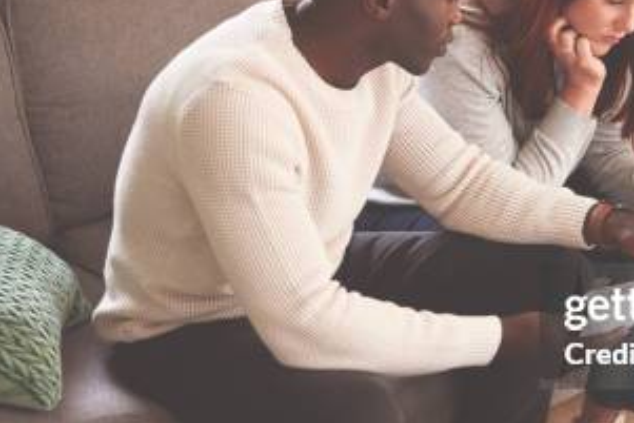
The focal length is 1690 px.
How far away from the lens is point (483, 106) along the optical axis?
2336 mm

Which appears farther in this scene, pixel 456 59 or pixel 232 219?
pixel 456 59

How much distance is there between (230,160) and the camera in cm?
184

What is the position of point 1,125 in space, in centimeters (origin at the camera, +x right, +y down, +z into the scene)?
(-44, -12, 236)

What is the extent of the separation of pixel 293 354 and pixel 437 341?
0.17 meters

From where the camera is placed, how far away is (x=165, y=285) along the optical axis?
2002 millimetres

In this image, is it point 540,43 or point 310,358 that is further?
point 540,43

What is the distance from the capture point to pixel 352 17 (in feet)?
6.30

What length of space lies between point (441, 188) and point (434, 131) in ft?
0.25

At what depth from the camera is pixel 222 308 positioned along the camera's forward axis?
80.0 inches

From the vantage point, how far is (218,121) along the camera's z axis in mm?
1848

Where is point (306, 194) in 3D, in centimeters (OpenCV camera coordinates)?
(-1, -2, 201)

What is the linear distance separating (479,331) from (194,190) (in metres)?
0.39

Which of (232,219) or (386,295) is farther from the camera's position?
(386,295)

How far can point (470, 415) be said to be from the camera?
2221 millimetres

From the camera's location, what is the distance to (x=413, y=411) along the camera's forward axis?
2.25 meters

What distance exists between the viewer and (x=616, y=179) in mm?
2479

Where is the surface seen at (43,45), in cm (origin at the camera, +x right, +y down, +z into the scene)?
(-39, -23, 240)

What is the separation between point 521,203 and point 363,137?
0.27 meters

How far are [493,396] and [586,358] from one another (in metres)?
0.22

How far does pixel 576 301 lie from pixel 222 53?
2.04ft
